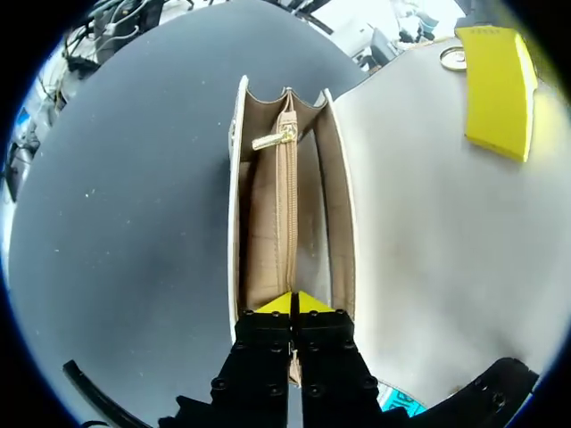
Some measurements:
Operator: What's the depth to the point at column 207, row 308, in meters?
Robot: around 0.164 meters
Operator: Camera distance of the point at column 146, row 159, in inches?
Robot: around 5.4 inches
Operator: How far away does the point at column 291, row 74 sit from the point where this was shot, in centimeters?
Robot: around 24.9 centimeters
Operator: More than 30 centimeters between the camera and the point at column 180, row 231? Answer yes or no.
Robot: no
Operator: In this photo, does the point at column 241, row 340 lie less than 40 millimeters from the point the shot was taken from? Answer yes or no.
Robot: no
